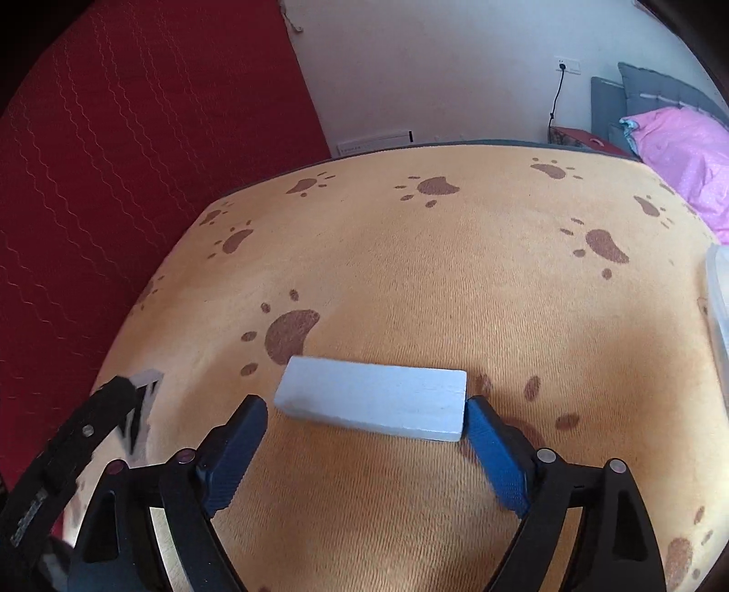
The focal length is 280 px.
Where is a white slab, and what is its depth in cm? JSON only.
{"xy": [386, 399], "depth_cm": 12.1}
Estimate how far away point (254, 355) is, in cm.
17.5
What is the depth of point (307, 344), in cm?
17.0
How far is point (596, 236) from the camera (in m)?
0.165
